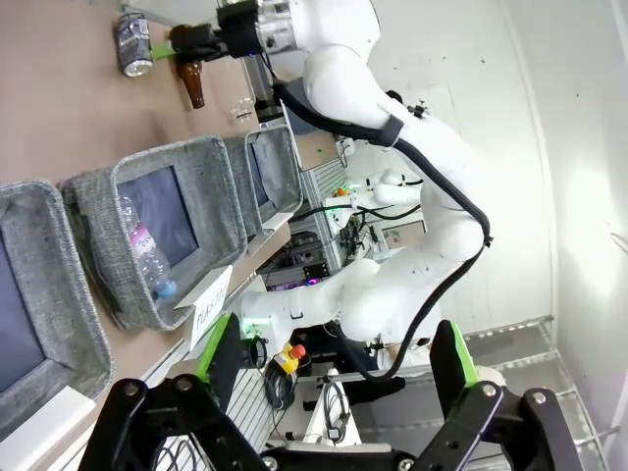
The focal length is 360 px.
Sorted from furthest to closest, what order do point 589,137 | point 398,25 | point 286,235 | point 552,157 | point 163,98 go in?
point 398,25 → point 552,157 → point 589,137 → point 286,235 → point 163,98

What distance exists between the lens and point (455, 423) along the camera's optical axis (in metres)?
0.078

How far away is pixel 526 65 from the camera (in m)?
2.616

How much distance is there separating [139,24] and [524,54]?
337.2cm

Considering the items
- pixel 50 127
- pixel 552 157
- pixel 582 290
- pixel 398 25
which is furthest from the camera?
pixel 398 25

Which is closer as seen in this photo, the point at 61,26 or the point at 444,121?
the point at 61,26

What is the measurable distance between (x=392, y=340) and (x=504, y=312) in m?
2.204

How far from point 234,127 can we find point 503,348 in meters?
3.518

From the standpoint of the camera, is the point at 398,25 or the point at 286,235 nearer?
the point at 286,235

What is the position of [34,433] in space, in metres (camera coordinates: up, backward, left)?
(-0.179, -0.220, 0.260)

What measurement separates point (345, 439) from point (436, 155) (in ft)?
3.661

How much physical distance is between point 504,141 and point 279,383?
301.6 cm

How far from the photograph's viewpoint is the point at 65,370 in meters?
0.320

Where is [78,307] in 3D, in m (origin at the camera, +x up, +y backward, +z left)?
(-0.070, -0.313, 0.246)

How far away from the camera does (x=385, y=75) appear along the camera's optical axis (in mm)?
3112

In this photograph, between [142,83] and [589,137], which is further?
[589,137]

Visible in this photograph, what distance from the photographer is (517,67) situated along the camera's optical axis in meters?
2.695

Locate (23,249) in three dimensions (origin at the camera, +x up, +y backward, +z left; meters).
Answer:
(-0.010, -0.296, 0.318)

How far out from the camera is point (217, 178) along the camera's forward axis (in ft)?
2.020

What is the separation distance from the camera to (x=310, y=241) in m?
2.274

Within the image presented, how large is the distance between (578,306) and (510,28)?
8.628ft

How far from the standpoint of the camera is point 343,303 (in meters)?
0.878

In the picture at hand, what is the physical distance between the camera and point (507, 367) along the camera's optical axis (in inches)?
118.61
